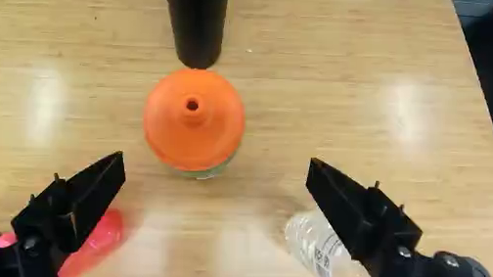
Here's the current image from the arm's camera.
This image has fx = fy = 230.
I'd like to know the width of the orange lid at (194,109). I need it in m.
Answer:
I'd say 0.064m.
